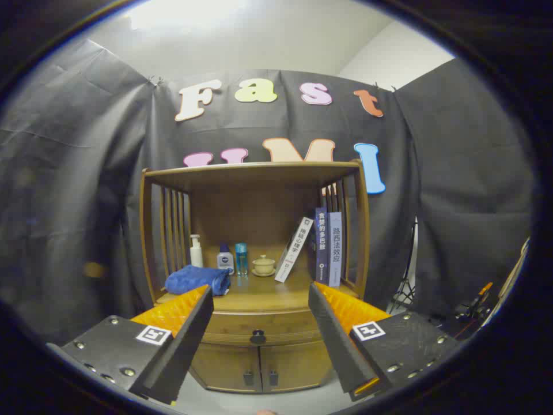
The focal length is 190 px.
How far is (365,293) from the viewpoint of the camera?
0.868 metres

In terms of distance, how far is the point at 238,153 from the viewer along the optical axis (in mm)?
849

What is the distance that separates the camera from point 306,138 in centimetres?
89.4

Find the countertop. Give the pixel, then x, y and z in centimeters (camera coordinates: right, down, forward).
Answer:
[262,294], at (-3.4, 28.1, 48.2)

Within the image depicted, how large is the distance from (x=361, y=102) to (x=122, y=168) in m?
1.461

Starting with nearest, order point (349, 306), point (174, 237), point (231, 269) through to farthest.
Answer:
point (349, 306)
point (174, 237)
point (231, 269)

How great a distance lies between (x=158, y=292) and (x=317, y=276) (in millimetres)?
466

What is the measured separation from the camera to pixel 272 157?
85.6 centimetres

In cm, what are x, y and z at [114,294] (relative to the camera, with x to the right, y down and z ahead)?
(-72.2, 44.4, 51.6)

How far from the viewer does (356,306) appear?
0.096 metres

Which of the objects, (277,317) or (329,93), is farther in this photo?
(329,93)

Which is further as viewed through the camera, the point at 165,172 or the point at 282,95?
the point at 282,95

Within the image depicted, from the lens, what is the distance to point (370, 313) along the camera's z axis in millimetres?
85

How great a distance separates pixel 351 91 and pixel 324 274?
51.23 inches

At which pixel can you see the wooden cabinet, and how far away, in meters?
(257,351), 0.350 meters

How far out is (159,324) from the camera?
0.217 feet

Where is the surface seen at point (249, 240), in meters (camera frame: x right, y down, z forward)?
(-0.106, 0.149, 0.740)

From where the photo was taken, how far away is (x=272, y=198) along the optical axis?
30.10 inches

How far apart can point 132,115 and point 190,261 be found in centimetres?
93.9
